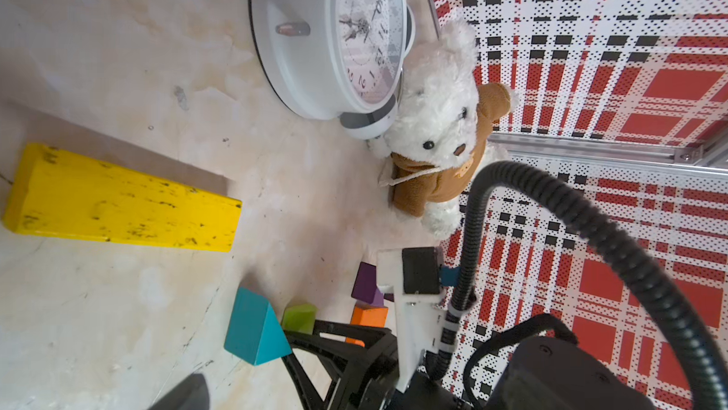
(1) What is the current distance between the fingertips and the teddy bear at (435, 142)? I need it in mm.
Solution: 262 mm
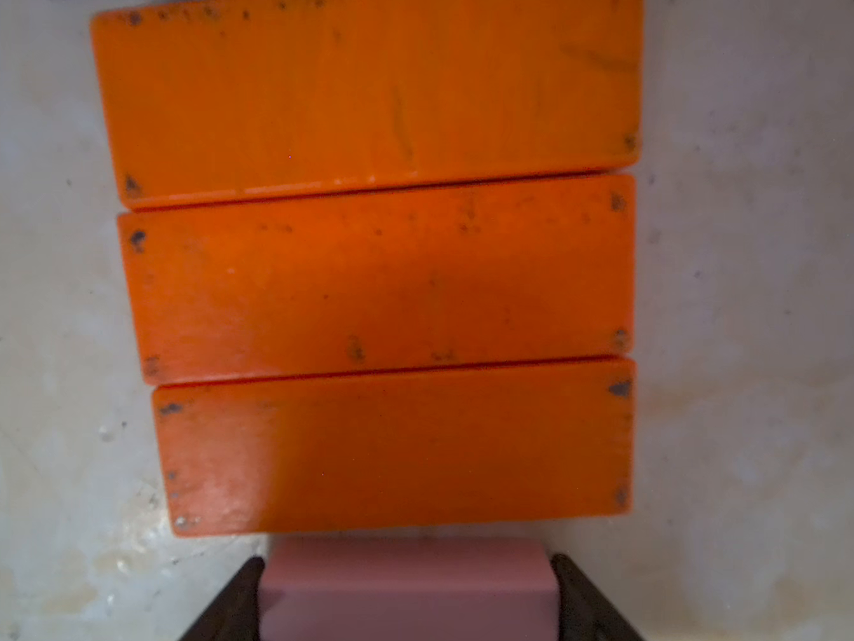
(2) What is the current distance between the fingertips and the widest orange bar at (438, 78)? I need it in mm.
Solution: 95 mm
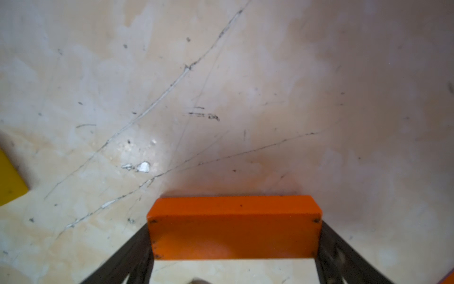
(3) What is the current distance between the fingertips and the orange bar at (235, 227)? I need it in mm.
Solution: 16 mm
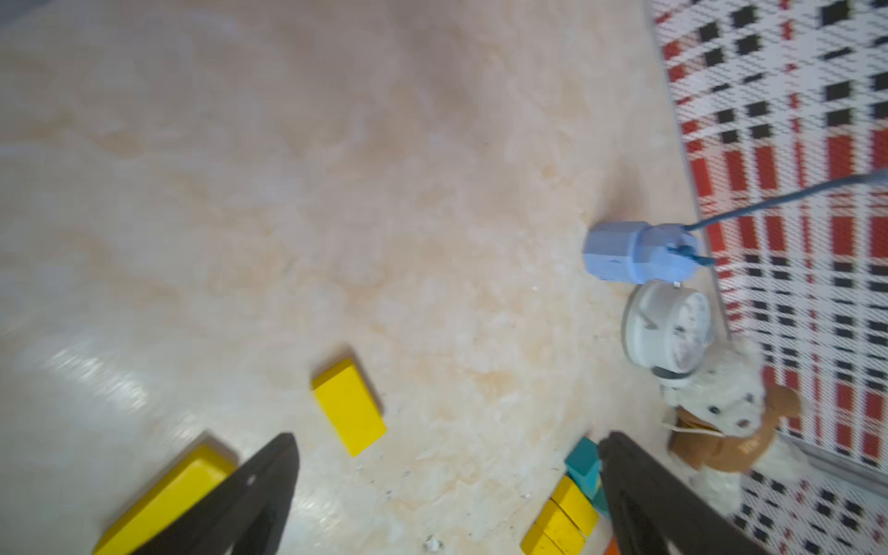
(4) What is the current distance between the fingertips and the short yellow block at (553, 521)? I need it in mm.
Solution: 358 mm
